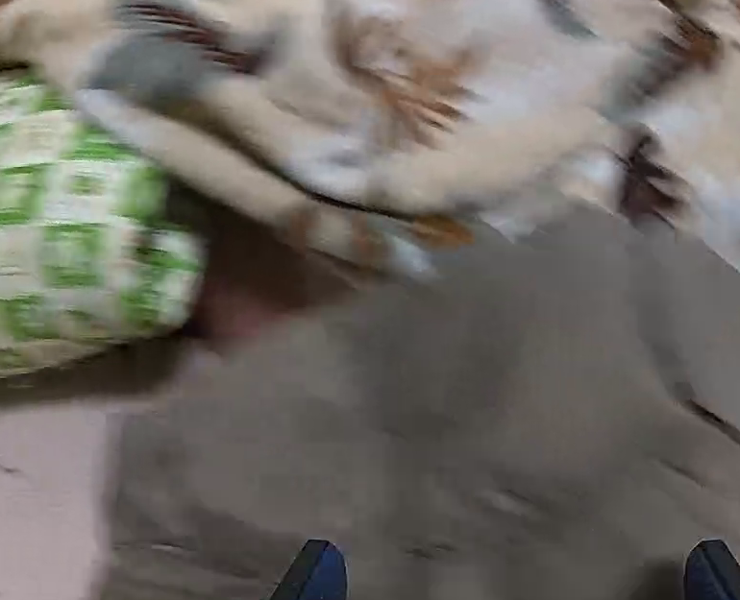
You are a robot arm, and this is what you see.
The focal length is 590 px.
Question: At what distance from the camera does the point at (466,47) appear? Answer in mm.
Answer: 396 millimetres

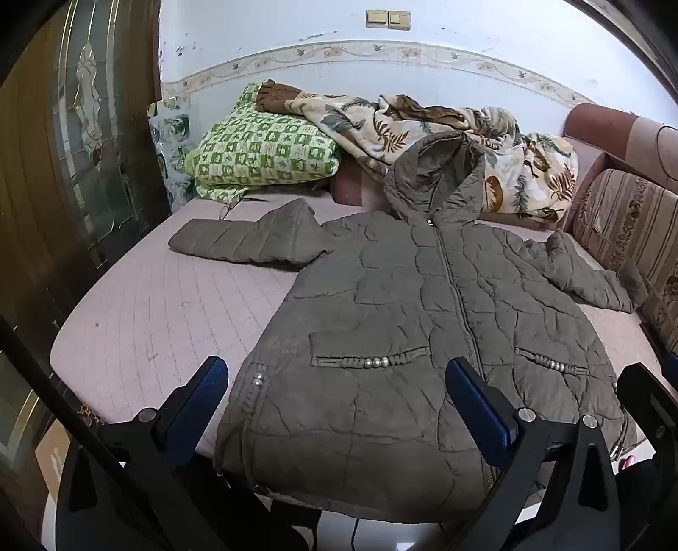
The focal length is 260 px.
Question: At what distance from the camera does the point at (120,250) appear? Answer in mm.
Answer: 809 millimetres

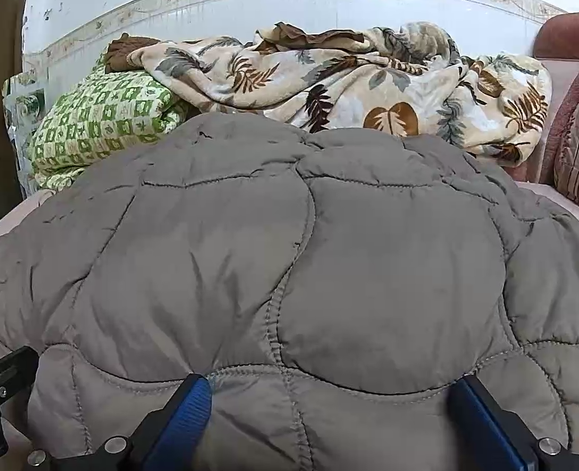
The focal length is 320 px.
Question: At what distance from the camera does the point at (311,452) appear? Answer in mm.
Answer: 76 millimetres

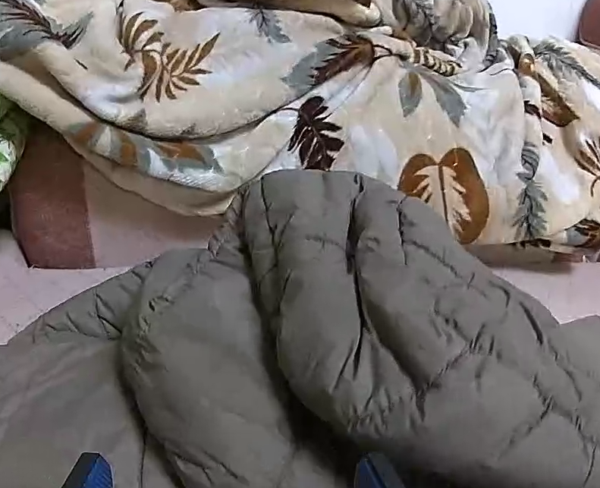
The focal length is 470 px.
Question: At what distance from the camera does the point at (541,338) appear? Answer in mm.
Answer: 184 millimetres

